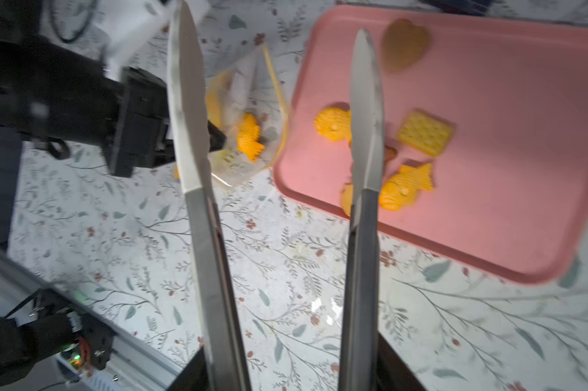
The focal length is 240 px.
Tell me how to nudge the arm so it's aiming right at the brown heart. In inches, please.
right: 4.4, up: 4.8
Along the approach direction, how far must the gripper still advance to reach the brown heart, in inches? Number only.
9.5
